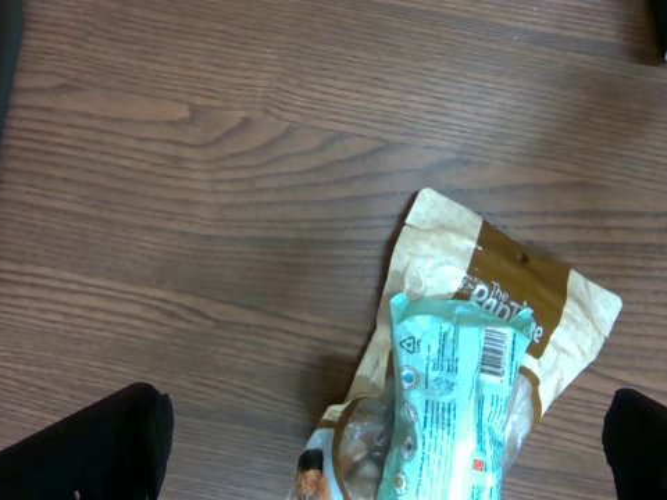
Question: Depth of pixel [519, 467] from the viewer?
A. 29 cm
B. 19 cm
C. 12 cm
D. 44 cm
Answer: A. 29 cm

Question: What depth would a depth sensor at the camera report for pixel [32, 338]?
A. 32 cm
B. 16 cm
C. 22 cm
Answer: A. 32 cm

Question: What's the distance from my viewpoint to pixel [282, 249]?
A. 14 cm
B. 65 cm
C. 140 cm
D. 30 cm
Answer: D. 30 cm

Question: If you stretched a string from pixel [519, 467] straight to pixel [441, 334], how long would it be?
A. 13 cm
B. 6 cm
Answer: A. 13 cm

